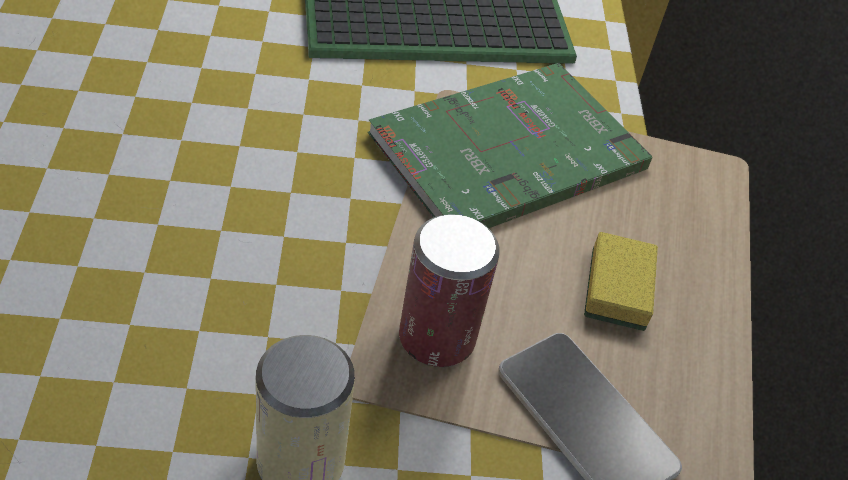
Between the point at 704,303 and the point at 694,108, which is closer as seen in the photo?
the point at 704,303

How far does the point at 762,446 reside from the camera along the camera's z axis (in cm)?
146.8

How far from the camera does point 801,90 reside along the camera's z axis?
1453mm

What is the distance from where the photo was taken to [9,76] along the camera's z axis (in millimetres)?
998

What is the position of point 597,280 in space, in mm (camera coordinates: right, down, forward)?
(153, 36, 870)

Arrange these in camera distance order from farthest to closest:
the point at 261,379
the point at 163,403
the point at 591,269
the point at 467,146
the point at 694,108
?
the point at 694,108 > the point at 467,146 > the point at 591,269 > the point at 163,403 > the point at 261,379

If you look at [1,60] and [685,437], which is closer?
[685,437]

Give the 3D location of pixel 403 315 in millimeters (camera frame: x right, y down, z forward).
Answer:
(-17, 62, 806)

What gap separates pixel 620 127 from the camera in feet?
3.373

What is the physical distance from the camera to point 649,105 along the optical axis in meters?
2.220

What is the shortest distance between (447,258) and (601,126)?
1.174ft

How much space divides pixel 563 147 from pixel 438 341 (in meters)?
0.301

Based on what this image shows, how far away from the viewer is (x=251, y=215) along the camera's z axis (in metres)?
0.911

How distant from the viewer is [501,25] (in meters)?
1.130

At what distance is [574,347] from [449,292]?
15.5cm

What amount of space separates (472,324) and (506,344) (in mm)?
72

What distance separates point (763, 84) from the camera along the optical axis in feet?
5.232
